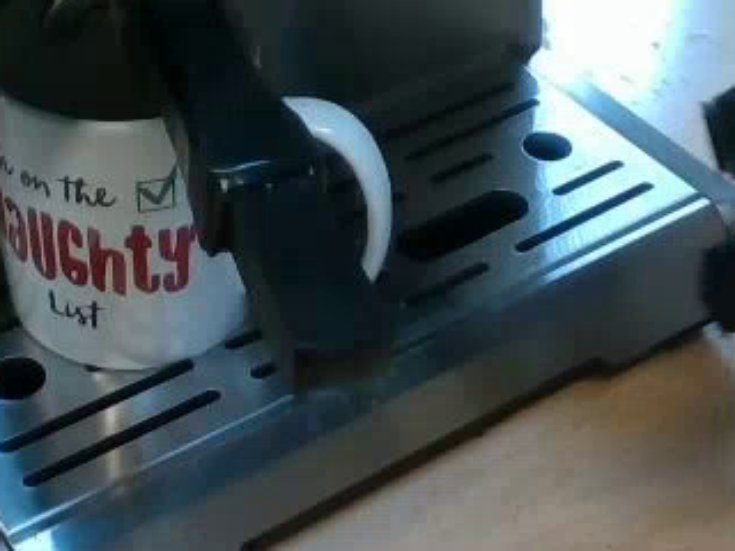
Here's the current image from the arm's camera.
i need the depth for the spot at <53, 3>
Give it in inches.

15.7 inches

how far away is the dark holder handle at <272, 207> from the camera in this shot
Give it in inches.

11.0 inches

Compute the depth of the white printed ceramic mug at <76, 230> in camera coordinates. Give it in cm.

39.1 centimeters

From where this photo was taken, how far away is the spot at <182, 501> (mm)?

398 millimeters

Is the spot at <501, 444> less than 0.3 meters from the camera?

no

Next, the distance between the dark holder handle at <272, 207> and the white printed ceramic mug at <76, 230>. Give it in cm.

12.8 centimeters

